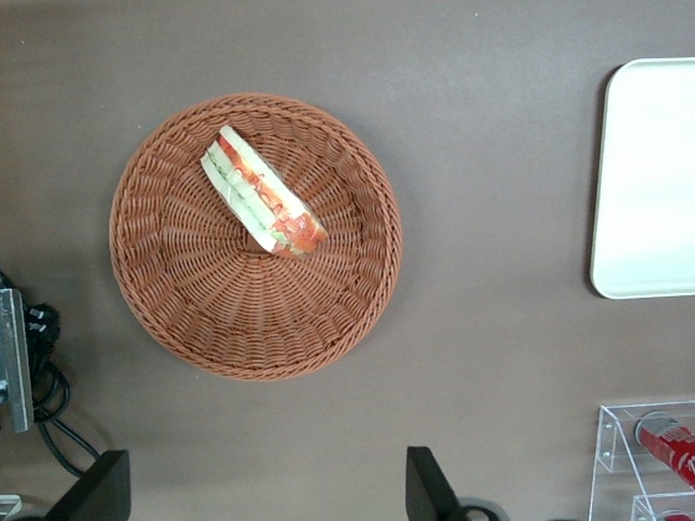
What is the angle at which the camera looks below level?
78°
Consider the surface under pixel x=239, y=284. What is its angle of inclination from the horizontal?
1°
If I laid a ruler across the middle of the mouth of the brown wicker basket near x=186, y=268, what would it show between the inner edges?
0.27 m
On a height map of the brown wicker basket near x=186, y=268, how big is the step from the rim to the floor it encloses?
0.04 m
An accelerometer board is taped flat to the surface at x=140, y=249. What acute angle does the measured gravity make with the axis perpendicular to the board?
62°
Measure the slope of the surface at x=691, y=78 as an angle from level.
1°
